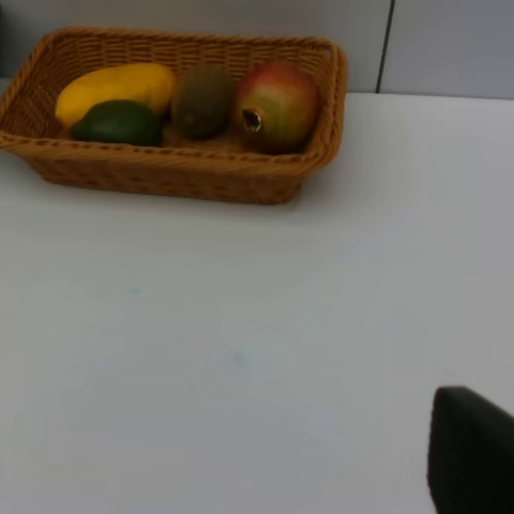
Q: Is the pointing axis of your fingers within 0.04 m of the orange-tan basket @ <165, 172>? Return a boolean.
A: false
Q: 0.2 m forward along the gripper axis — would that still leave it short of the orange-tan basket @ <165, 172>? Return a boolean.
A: true
